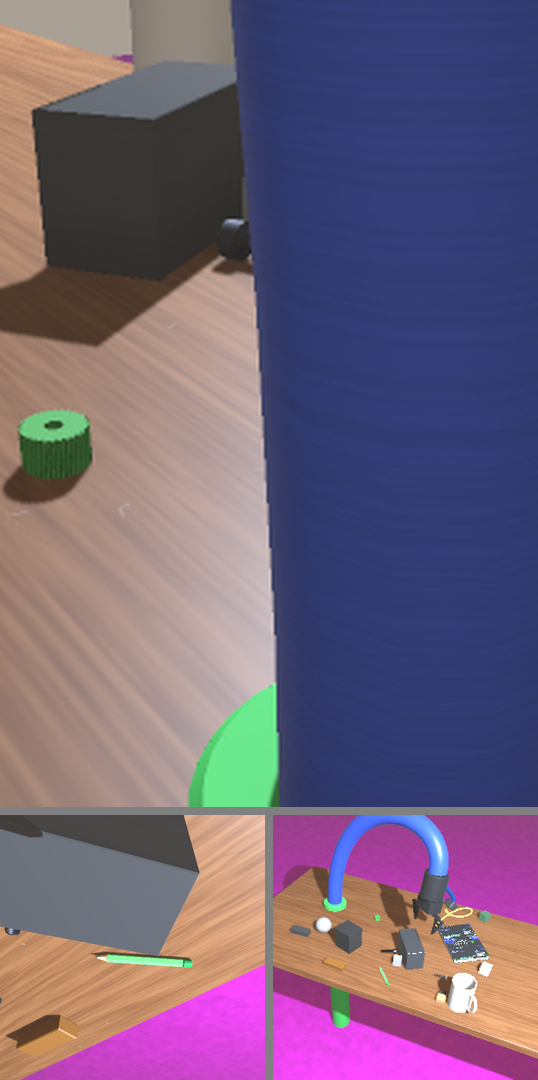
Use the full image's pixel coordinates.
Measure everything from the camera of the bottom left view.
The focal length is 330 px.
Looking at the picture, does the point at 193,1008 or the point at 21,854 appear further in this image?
the point at 193,1008

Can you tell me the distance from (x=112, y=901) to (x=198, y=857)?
0.309 feet

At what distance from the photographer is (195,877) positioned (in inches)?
6.03

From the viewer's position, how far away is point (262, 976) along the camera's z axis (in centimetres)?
151.3

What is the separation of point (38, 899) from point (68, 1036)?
238 mm

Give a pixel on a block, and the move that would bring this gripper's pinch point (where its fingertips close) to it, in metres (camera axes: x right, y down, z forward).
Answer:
(84, 876), offset (-0.019, -0.053, 0.060)

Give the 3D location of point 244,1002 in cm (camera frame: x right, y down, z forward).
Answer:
(58.2, 28.5, 166.4)

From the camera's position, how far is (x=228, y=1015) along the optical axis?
1.748 meters

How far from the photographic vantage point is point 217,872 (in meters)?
0.236

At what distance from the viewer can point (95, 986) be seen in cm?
33.1

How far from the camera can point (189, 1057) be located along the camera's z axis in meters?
2.095

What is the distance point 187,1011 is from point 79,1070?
0.933 m

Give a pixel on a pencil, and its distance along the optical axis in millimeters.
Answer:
(145, 960), 294 millimeters

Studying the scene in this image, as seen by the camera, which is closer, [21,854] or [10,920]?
[21,854]

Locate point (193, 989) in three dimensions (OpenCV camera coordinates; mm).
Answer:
(63, 44, 337)

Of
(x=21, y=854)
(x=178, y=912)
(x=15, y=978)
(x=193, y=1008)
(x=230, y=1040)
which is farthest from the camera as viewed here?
(x=230, y=1040)

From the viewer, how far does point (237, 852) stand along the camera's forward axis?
8.84 inches

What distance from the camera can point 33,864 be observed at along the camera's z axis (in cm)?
14.8

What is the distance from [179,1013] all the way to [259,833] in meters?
1.586
